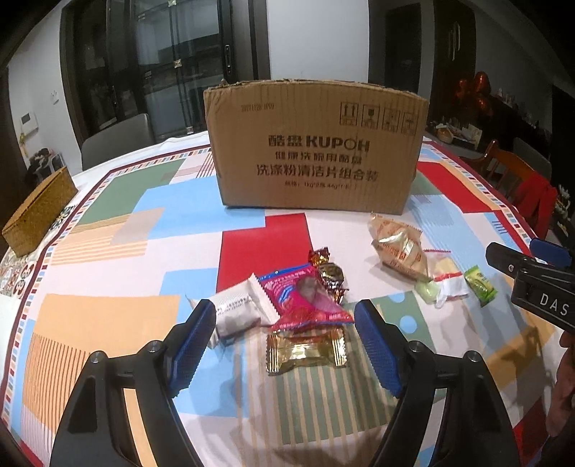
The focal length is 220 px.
distance camera to the spot at (x=238, y=203): 0.271 m
depth of the spot at (x=233, y=240): 0.239 m
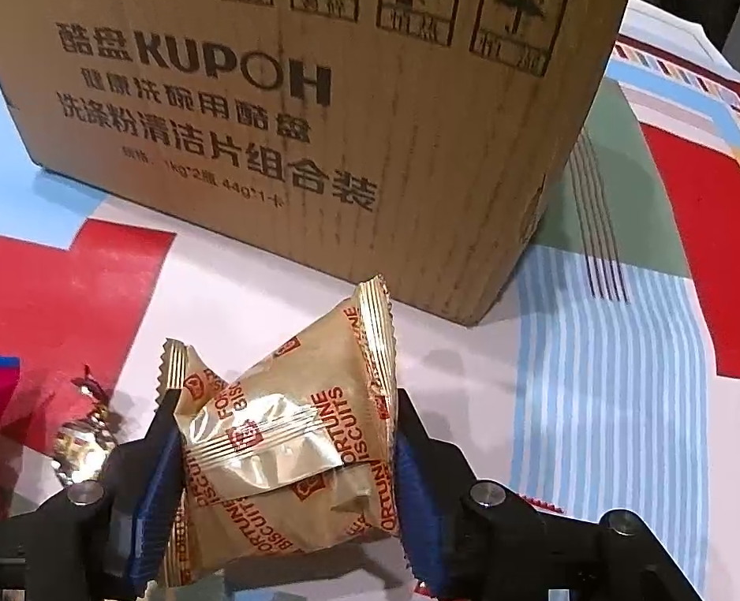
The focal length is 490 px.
distance camera to the spot at (x=139, y=352): 0.167 m
depth of the spot at (x=99, y=583): 0.058 m
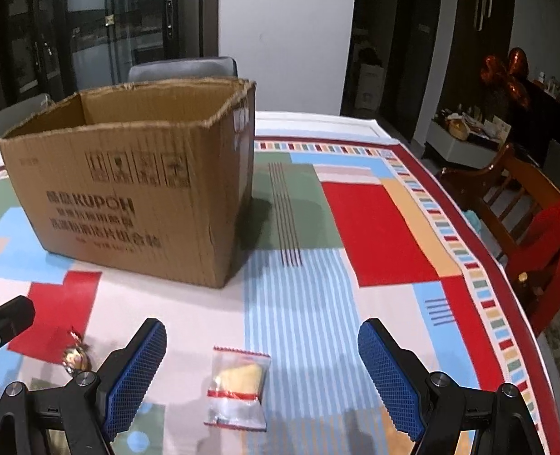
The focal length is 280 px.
distance camera to the spot at (x=326, y=380): 0.189 m
depth of the spot at (x=284, y=224): 0.320 m
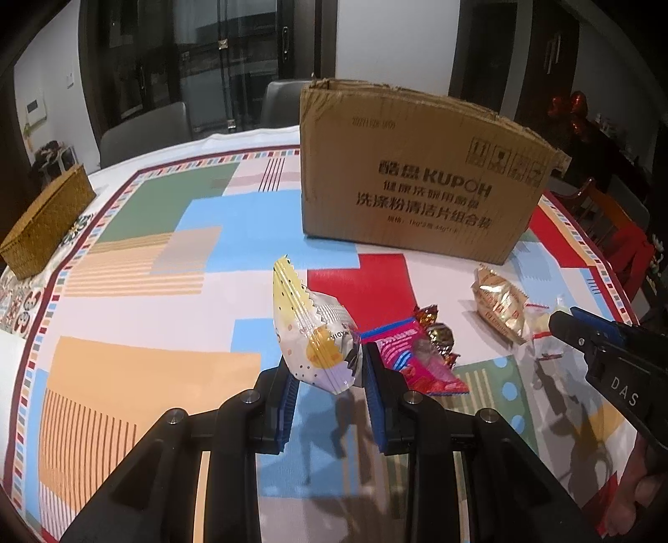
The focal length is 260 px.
distance camera to the spot at (x=332, y=242): 0.266 m
depth of the spot at (x=427, y=193): 0.204 m
